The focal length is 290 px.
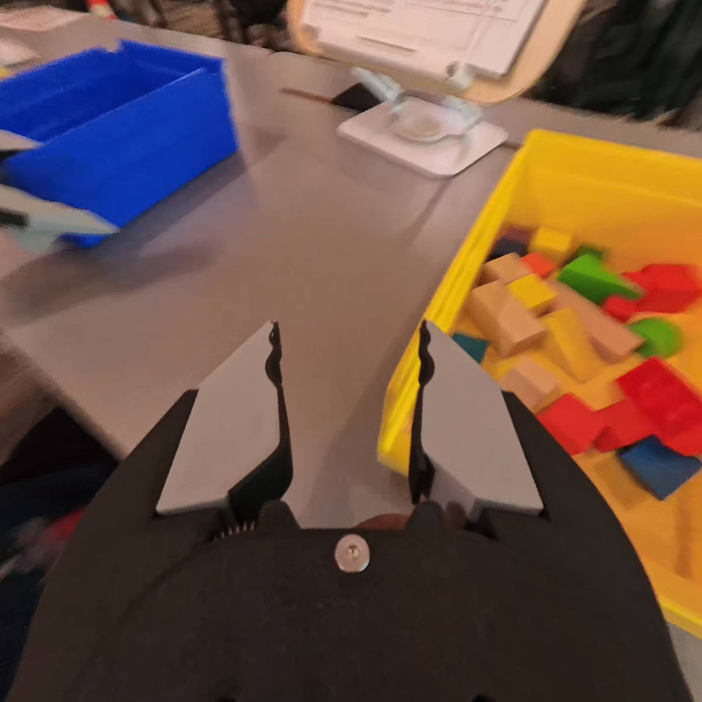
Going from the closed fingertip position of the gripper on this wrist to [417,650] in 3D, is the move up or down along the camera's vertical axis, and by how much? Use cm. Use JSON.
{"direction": "down", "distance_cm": 5.5}

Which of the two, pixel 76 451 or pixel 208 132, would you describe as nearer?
pixel 76 451

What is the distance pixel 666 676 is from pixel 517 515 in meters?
0.024

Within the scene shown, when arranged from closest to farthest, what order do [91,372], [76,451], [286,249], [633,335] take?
[633,335], [91,372], [286,249], [76,451]

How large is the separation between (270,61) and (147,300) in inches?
27.74

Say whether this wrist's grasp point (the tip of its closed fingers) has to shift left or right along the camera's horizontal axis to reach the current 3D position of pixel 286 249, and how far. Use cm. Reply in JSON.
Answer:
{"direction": "left", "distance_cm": 7.4}

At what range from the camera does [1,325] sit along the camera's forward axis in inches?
11.56

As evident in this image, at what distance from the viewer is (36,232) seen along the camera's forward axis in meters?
0.266

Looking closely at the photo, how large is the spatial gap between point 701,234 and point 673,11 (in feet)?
4.524

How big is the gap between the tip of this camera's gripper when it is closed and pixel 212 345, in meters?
0.178

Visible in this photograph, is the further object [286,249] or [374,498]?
[286,249]

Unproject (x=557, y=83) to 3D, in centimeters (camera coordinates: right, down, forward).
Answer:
(86.8, -112.6, 124.0)

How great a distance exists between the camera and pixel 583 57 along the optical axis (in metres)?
1.217

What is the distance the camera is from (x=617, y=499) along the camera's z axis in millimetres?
198

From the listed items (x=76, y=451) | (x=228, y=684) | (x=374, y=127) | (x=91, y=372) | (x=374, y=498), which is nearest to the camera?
(x=228, y=684)

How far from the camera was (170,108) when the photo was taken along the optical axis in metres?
0.348

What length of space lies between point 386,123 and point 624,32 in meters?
1.281

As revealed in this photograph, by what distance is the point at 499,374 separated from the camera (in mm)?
245

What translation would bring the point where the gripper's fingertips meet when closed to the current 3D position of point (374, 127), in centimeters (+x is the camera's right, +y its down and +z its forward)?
(3.8, -35.0, 32.9)

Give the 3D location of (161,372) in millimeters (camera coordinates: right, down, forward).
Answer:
(-168, 19, 261)

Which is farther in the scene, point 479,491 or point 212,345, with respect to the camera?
point 212,345

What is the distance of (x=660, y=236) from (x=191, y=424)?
38.5 cm

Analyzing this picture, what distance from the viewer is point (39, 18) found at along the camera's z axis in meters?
0.930

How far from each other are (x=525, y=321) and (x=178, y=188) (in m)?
0.463

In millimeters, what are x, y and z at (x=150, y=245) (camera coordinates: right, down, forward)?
(-239, -126, 352)

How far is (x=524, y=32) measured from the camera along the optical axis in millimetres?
260

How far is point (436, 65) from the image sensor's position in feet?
0.972
